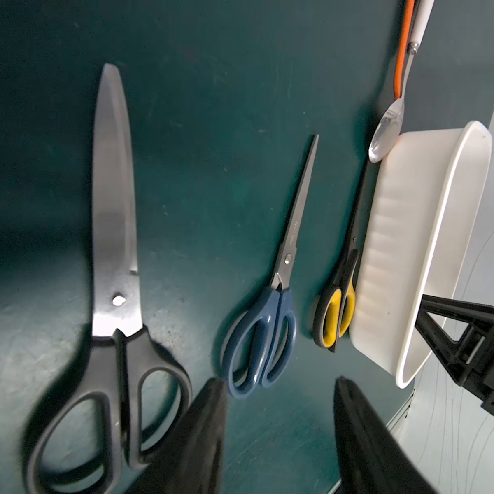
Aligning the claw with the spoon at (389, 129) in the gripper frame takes 90 mm to the right and 61 mm up.
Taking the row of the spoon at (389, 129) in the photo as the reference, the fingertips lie below it.
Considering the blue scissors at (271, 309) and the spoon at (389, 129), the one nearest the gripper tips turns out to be the blue scissors.
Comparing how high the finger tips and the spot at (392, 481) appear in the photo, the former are higher.
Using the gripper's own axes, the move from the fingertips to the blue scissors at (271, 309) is 7 mm to the left, 30 mm down and 78 mm forward.
